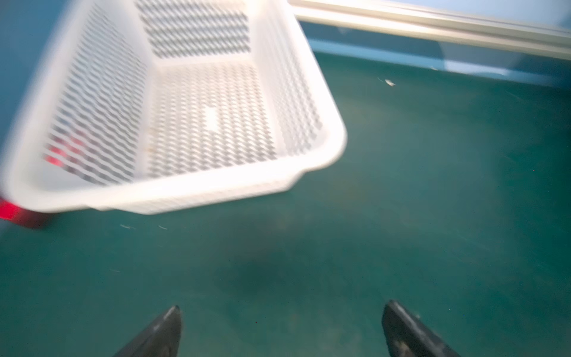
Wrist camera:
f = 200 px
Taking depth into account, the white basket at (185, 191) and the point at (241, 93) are 23.5 centimetres apart.
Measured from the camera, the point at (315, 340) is 19.5 centimetres away.
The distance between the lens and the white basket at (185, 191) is 15.0 centimetres.
